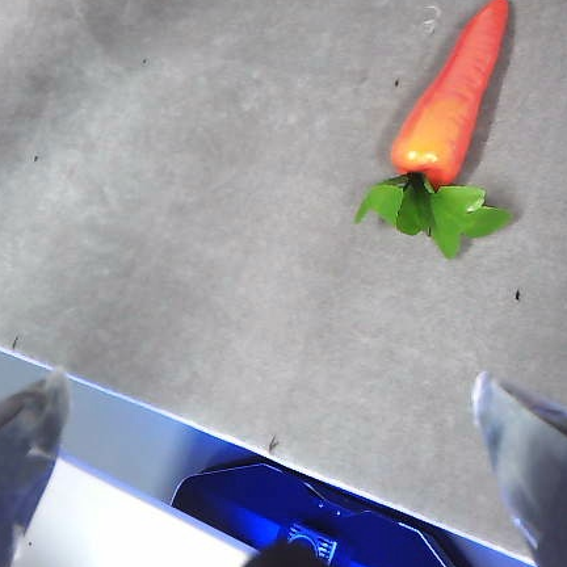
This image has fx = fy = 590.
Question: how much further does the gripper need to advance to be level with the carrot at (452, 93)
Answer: 10.0in or so.

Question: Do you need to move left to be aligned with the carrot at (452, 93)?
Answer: nope

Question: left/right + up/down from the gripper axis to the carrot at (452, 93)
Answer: Move the gripper 4.2in to the right and 1.8in up.

